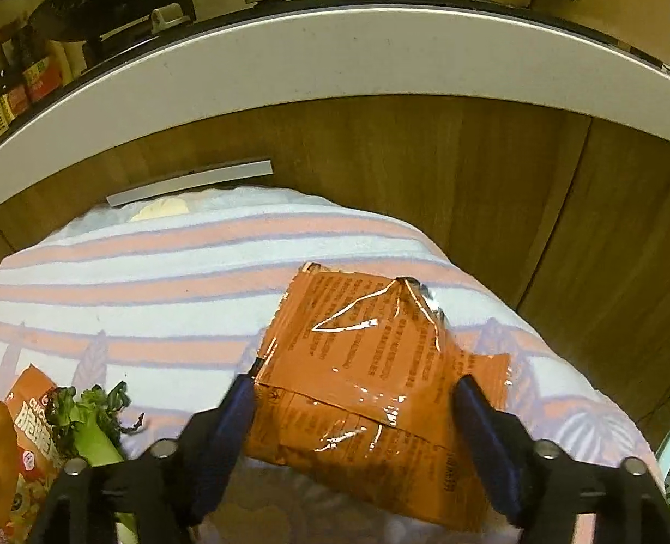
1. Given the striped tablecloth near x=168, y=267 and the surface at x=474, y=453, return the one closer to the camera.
the surface at x=474, y=453
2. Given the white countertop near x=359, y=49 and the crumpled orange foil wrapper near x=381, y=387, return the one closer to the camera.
the crumpled orange foil wrapper
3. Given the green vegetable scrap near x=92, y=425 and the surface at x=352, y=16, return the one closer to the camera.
the green vegetable scrap near x=92, y=425
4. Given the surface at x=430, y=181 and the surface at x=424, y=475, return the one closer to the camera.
the surface at x=424, y=475
